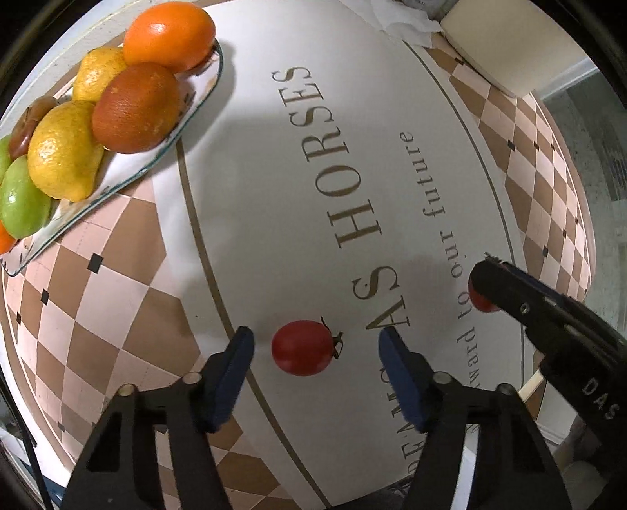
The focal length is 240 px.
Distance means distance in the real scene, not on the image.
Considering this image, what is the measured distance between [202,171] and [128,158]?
0.185ft

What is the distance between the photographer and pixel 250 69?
0.428 feet

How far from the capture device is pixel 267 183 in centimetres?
13.0

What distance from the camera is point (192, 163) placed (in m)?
0.12

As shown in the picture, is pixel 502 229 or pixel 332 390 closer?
pixel 332 390

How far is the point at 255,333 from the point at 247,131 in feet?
0.40

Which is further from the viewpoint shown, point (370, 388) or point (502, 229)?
point (502, 229)

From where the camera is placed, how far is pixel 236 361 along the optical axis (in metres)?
0.09

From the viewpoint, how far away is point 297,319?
0.13 m

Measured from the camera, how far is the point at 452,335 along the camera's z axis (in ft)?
0.48

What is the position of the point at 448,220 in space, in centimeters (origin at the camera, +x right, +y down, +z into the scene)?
(9.4, -3.2, 14.8)

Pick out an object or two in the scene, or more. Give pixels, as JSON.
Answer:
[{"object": "glass plate", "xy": [195, 105]}]

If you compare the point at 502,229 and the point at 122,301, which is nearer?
the point at 122,301

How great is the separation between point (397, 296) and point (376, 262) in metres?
0.03

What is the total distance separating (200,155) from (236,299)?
0.297 ft

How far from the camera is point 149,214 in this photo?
0.391 feet

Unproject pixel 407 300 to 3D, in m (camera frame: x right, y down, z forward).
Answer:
(0.057, 0.021, 0.141)

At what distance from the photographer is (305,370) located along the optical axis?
0.356 feet
